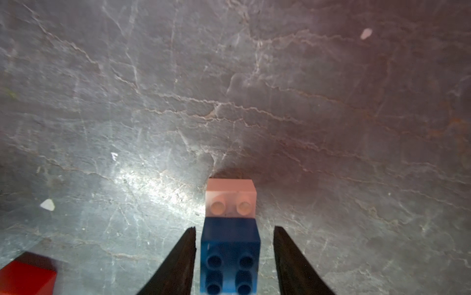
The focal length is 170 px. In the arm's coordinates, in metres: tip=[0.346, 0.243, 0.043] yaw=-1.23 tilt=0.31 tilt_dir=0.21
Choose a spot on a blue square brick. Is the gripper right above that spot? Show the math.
Blue square brick: at (229, 237)
Spot straight below the gripper: (233, 239)
Gap right in the picture: about -0.001 m
Gap up in the picture: about 0.005 m
Picture right, in the arm's axes = (cos(yaw), sin(yaw)) = (cos(-1.23), sin(-1.23)) = (0.334, -0.942)
Picture up, in the arm's axes = (-sin(yaw), cos(yaw)) = (0.942, 0.334)
Move = gap right * picture right + gap up * picture up = -0.001 * (0.334, -0.942) + 0.005 * (0.942, 0.334) = (0.004, 0.003) m
Target = tip + move = (0.346, 0.243) + (0.004, 0.003) = (0.350, 0.246) m
Length of the move = sqrt(0.004^2 + 0.003^2) = 0.005 m
Lined up (within 0.02 m)? 0.005 < 0.02, so yes
